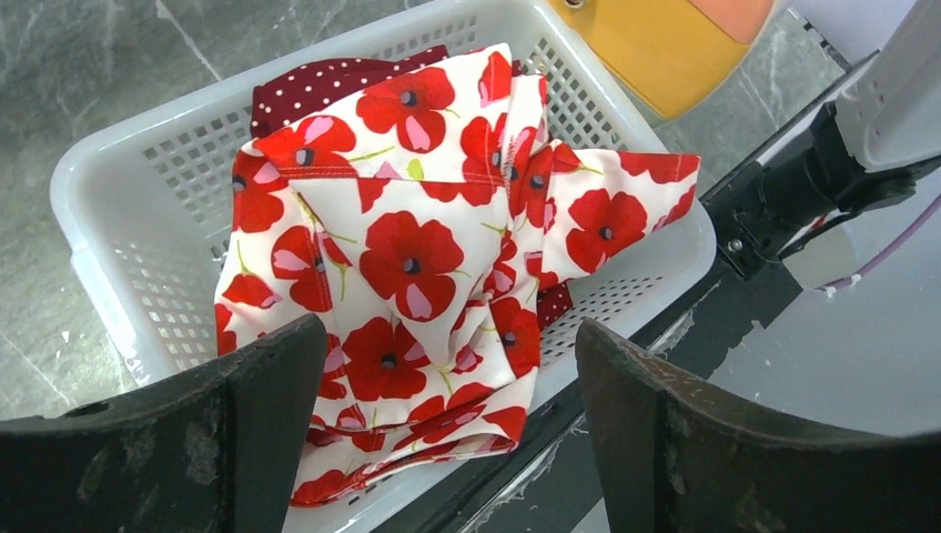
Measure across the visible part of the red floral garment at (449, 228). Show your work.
Real size: about 20.0 cm
Opposite edges: (384, 83), (529, 406)
Size in pixels = sqrt((529 - 384)^2 + (406 - 83)^2) = 354 px
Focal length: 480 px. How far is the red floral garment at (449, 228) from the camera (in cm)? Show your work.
Distance = focal length * real size / size in pixels = 480 * 20.0 / 354 = 27.1 cm
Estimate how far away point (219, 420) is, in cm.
8.7
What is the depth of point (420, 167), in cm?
27.8
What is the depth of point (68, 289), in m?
0.336
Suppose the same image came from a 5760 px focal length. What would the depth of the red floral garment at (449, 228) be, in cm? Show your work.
Distance = focal length * real size / size in pixels = 5760 * 20.0 / 354 = 325.4 cm
